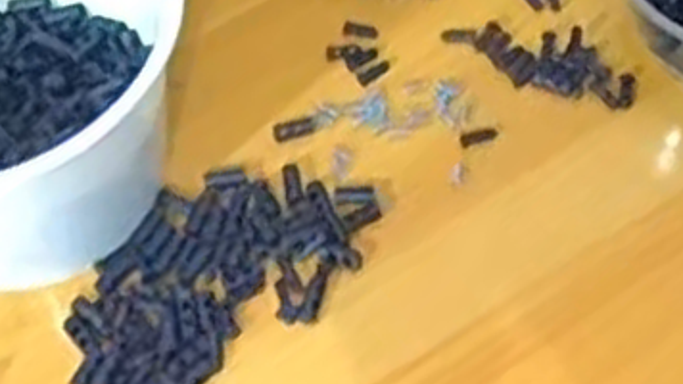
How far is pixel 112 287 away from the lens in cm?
54.1

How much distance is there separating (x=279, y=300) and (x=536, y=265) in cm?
10.9

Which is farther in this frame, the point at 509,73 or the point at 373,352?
the point at 509,73

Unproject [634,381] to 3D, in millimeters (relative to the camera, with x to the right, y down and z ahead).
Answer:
(115, 74, 508)

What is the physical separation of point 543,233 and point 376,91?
10.2 centimetres

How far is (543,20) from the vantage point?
59.9 cm

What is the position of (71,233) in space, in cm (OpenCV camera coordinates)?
(-11.0, 1.7, 52.4)

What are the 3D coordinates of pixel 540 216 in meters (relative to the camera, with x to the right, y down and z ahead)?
(0.085, 0.010, 0.550)

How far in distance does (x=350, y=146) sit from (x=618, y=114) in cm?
12.2

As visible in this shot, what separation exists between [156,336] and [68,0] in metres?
0.158

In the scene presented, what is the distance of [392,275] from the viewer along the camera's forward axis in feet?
1.763

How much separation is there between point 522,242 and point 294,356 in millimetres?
108

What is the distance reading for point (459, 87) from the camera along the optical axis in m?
0.582

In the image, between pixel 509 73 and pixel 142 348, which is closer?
pixel 142 348

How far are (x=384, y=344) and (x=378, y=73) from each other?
5.26 inches

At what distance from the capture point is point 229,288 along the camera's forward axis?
53.6cm

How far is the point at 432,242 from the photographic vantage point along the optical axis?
54.5cm

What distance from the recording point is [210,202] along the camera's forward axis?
55.6 cm

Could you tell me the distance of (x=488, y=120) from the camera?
0.575m

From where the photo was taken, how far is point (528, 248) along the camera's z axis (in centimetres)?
54.4
